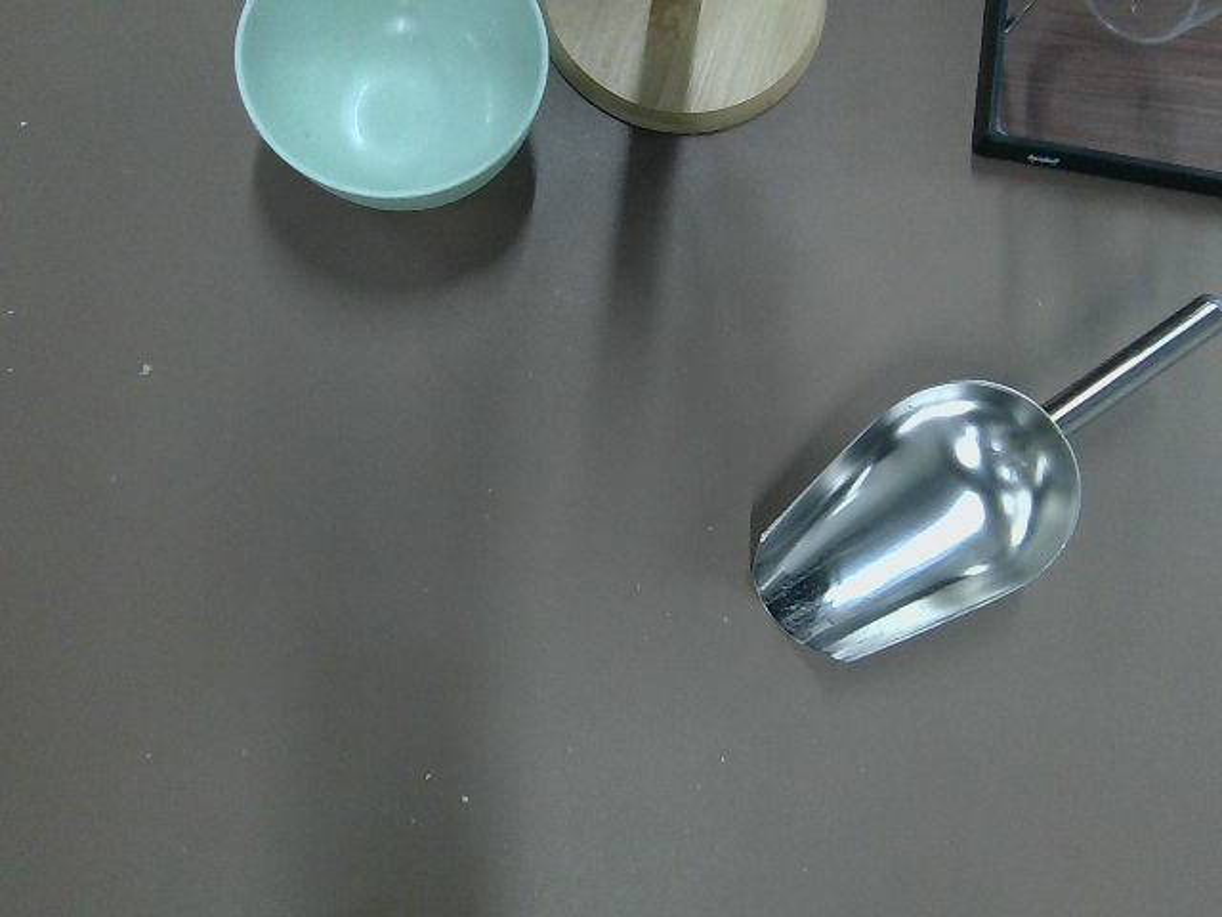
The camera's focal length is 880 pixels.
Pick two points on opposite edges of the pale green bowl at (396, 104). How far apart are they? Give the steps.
Actual size ≈ 12.4 cm
Edges: (245, 105), (539, 105)
Apparent size = 539 - 245 = 294 px
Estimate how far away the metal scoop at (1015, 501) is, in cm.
38.8
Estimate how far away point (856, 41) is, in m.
0.459
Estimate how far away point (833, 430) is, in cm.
42.9
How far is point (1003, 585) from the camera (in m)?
0.392
